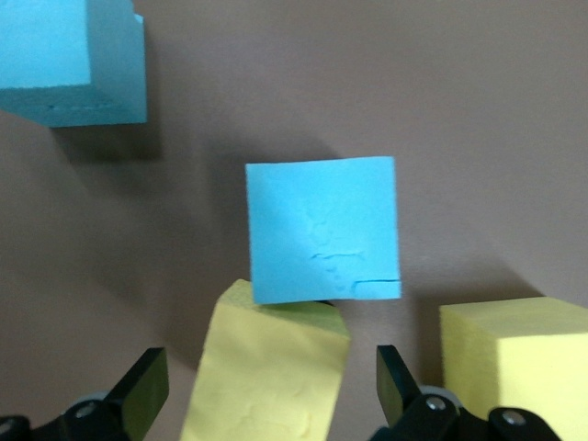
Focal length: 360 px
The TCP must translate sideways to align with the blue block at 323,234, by 0.02 metres to the right.
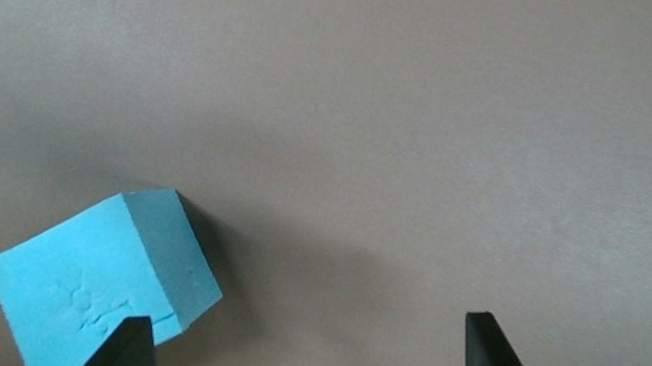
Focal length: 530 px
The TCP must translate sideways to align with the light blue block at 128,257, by 0.07 metres to the left.
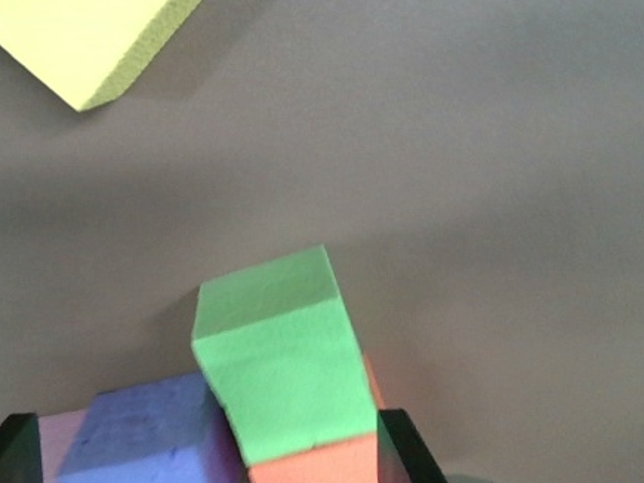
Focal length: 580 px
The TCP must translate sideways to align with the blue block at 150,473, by 0.03 metres to the left.
